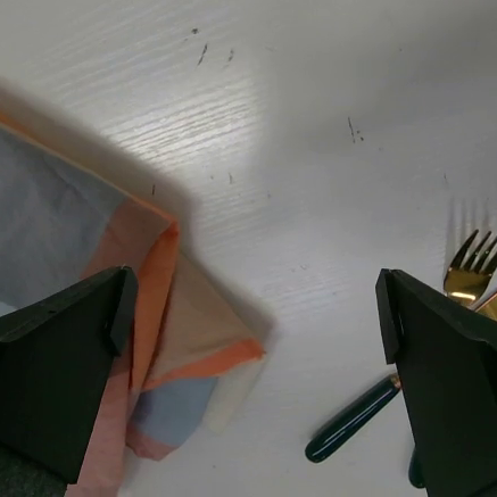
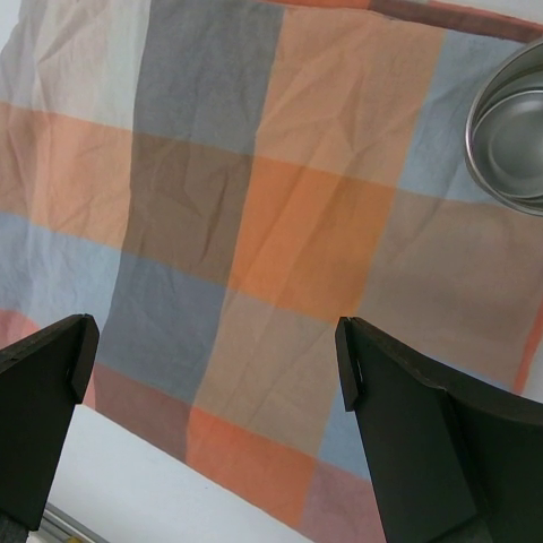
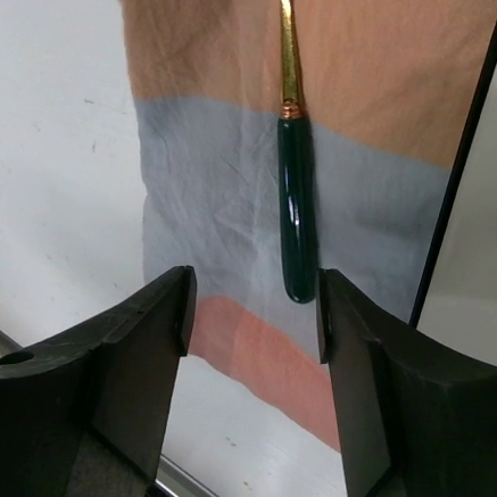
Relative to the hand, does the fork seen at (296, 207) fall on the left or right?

Right

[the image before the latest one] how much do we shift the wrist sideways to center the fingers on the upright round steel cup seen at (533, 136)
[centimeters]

Right: 18.3 cm

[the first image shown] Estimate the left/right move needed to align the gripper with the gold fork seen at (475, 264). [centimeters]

Right: 11.9 cm

